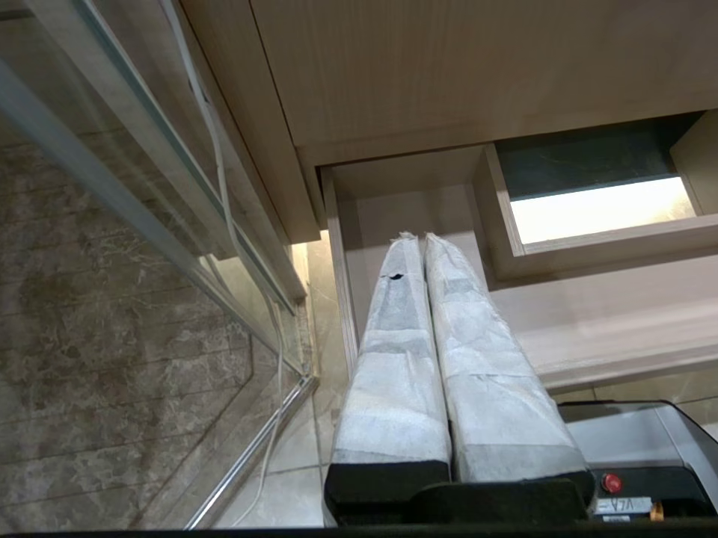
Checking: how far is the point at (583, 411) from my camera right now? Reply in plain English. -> The distance from the camera to the point at (583, 411) comes out to 73.3 cm.
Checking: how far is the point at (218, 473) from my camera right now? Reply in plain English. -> The distance from the camera to the point at (218, 473) comes out to 93.8 cm.
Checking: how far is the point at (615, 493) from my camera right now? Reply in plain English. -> The distance from the camera to the point at (615, 493) comes out to 70.6 cm.
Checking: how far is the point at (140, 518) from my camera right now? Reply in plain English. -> The distance from the camera to the point at (140, 518) comes out to 91.6 cm.
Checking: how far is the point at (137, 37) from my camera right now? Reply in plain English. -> The distance from the camera to the point at (137, 37) comes out to 39.7 cm.
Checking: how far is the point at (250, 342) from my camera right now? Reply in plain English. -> The distance from the camera to the point at (250, 342) comes out to 104.9 cm.
